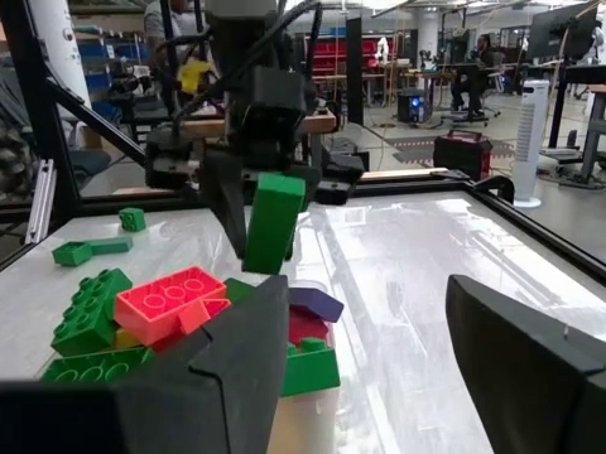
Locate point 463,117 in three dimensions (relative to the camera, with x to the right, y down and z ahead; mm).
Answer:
(1738, -1177, 4412)

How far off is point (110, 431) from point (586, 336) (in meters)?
0.073

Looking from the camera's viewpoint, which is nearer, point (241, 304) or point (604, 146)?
point (241, 304)

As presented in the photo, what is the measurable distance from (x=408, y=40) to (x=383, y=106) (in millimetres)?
716

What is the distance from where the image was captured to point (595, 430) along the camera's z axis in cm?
5.5

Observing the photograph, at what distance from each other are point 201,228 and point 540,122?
273.4 centimetres

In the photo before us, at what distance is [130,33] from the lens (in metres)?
3.954

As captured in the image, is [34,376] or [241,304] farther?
[34,376]

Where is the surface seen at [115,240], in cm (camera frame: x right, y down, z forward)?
(-26.6, 1.9, 60.2)

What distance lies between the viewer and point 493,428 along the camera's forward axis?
0.269 ft

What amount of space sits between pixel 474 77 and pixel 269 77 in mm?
4636

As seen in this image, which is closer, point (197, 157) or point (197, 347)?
point (197, 347)

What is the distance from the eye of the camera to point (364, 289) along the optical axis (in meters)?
0.461

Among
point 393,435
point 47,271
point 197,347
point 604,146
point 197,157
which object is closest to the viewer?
point 197,347

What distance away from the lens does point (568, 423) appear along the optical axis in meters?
0.060

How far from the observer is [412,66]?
4420 millimetres

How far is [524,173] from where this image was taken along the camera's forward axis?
277.3 centimetres

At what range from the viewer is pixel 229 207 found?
31.3 centimetres

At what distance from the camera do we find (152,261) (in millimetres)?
561

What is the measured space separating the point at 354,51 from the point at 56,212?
2.494 meters

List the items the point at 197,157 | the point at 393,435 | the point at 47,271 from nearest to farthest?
the point at 393,435 < the point at 197,157 < the point at 47,271

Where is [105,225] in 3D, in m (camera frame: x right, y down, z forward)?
(-0.331, -0.003, 0.711)
